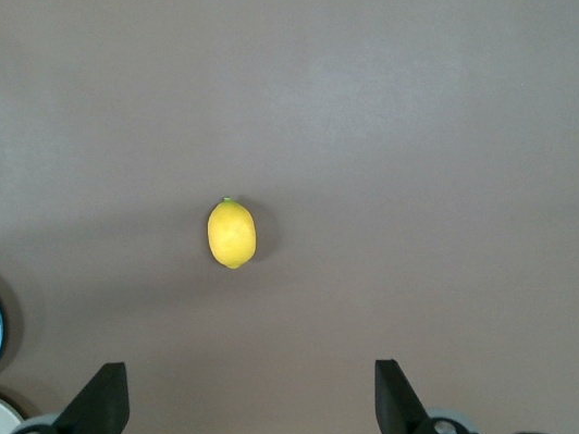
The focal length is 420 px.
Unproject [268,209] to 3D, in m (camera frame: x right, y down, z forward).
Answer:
(-0.030, -0.011, 0.583)

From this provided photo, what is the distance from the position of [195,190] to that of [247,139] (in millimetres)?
101

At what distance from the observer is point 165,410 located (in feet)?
2.08

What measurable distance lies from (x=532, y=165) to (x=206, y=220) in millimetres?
452

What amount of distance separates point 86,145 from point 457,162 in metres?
0.51

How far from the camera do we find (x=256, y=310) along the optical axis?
0.61 m

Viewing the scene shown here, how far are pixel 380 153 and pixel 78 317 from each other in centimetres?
49.0

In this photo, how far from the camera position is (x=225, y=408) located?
63.3cm

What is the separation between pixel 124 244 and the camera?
0.59m

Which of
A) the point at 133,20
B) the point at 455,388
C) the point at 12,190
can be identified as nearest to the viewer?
the point at 133,20

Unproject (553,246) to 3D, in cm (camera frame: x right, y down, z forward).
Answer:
(36.9, 4.1, 59.2)

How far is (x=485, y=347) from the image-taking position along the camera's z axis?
618 mm

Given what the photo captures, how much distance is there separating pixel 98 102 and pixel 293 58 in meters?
0.27

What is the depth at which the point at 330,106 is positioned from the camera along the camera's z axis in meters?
0.56

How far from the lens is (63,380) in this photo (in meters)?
0.62

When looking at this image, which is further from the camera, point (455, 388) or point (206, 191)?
point (455, 388)

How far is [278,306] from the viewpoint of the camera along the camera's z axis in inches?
23.88

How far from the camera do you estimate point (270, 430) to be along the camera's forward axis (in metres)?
0.64

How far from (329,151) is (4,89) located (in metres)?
0.45

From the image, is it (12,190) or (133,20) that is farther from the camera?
(12,190)

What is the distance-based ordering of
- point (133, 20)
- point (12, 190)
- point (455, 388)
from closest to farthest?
point (133, 20) → point (12, 190) → point (455, 388)

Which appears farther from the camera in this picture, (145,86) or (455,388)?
(455,388)

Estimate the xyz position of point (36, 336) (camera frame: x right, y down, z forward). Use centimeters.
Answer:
(-37.5, 17.7, 61.2)
